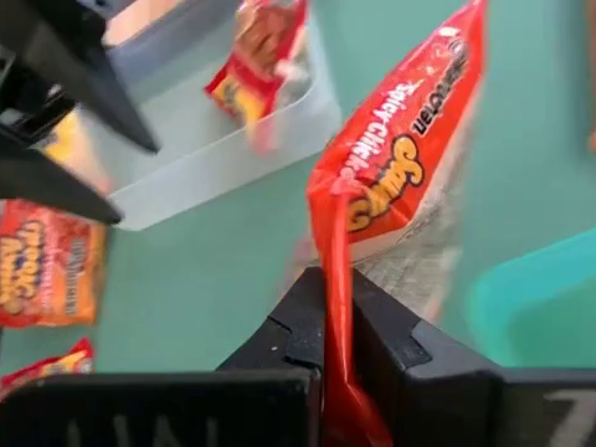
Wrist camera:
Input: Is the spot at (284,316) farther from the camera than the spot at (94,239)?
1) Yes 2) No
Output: 2) No
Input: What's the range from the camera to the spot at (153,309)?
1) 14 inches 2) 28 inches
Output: 1) 14 inches
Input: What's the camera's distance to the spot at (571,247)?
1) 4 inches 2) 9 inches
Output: 2) 9 inches
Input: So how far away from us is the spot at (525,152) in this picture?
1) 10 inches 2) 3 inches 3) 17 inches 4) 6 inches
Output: 1) 10 inches
